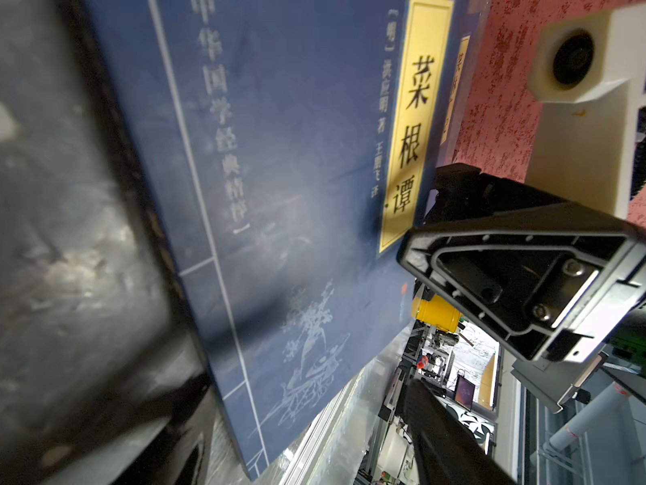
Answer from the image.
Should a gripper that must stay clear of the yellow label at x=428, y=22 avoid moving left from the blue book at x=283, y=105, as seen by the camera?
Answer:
no
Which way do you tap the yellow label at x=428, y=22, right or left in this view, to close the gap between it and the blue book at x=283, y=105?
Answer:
left
